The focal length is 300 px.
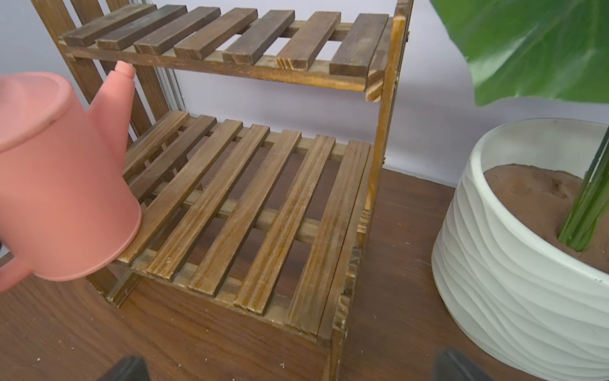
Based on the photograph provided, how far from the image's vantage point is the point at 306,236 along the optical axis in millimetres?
267

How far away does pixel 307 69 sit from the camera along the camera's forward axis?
0.208 meters

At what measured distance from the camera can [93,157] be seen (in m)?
0.208

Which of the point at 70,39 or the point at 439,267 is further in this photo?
the point at 439,267

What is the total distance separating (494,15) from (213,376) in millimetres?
367

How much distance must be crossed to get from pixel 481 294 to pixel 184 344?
0.321 meters

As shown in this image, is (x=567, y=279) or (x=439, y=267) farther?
(x=439, y=267)

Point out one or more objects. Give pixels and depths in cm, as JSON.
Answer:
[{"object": "pink container", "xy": [25, 188], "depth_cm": 17.7}, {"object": "shelf rack", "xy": [245, 217], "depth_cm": 26.5}]

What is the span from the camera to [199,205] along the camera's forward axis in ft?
0.912

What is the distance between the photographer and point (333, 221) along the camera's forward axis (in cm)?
25.6

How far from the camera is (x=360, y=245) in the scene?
22.9 centimetres

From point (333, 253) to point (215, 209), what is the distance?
4.66 inches

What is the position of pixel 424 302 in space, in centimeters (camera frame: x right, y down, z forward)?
(14.2, 12.7, 36.9)

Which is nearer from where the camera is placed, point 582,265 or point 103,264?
point 582,265

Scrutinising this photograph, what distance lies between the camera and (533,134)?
32.9 centimetres

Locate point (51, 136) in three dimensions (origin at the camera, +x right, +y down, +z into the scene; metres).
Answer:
(-0.162, -0.032, 0.177)

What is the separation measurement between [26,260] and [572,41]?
34.2 centimetres

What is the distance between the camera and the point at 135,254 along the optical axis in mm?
246
